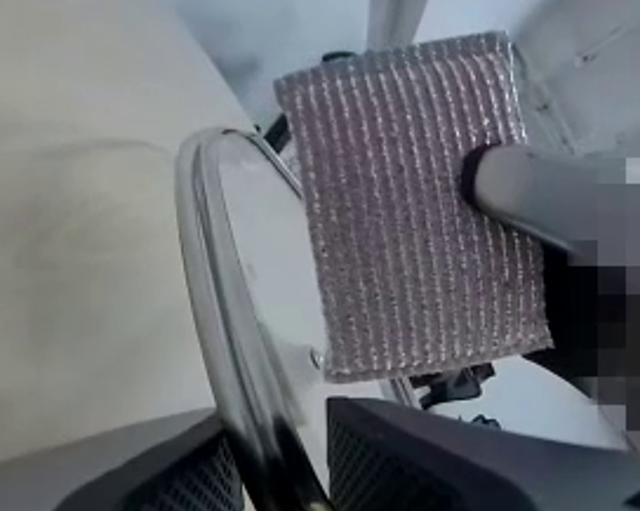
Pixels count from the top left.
How much greater is the camera distance to the spot at pixel (297,45) than to the spot at pixel (509,335) in cm? Roughly is fine. 120 centimeters
Tell me the distance between the camera and the spot at pixel (255,420). In cm, please. Roughly is fine. 9 centimeters
How far does the spot at pixel (316,43) lie from the point of view of this shot in cm? Roughly is fine. 139 centimeters
Is it the case that the spot at pixel (490,347) is closer to the camera than the spot at pixel (568,144)? Write 1 for yes and 0 for no. 1
